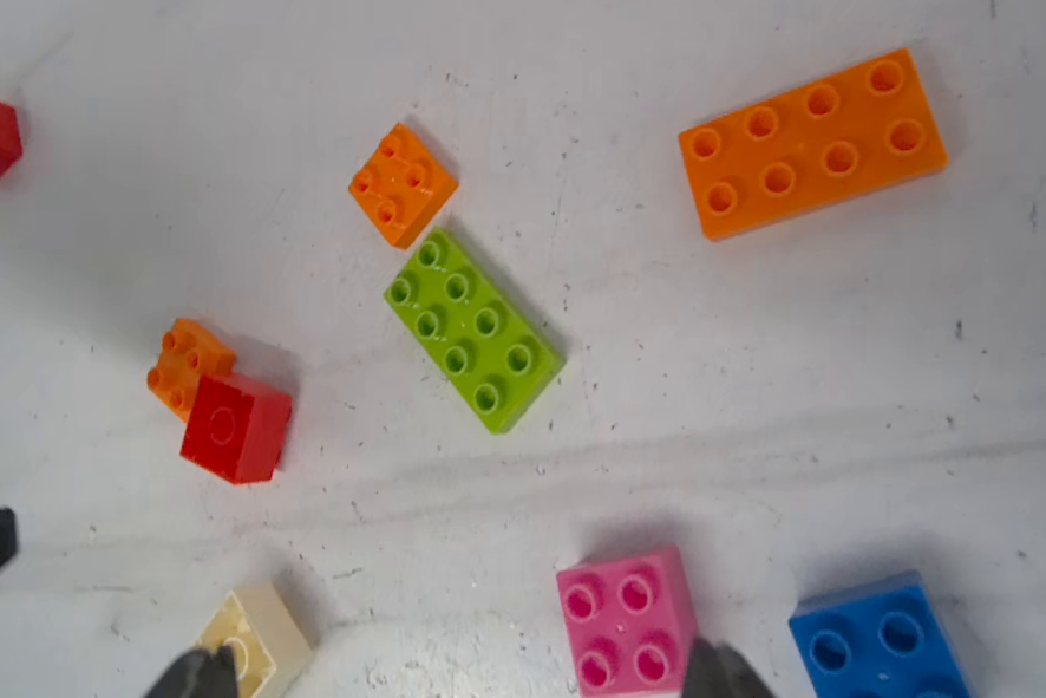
Query: If the arm on the image's right takes whichever of the two is further right, which does it take, the blue brick @ [870, 640] or the pink square plastic brick @ [626, 601]?
Result: The blue brick.
Query: Between the claim that the blue brick @ [870, 640] is further left than the pink square plastic brick @ [626, 601] and the claim that the pink square plastic brick @ [626, 601] is further left than the blue brick @ [870, 640], which is correct, the first claim or the second claim?
Result: The second claim.
